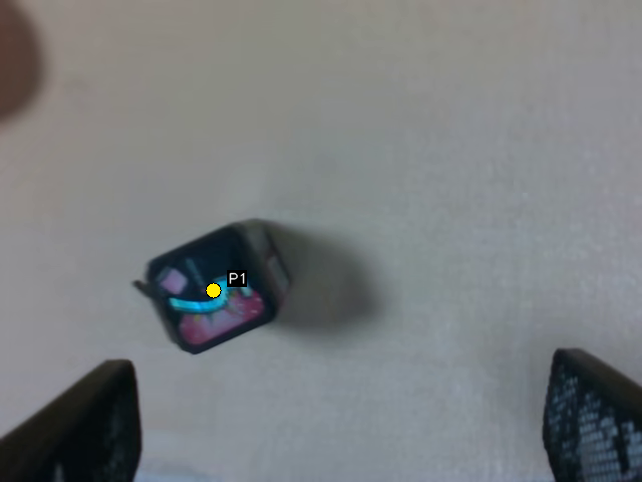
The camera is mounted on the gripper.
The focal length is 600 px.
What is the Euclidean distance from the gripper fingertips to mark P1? The gap is 119 mm.
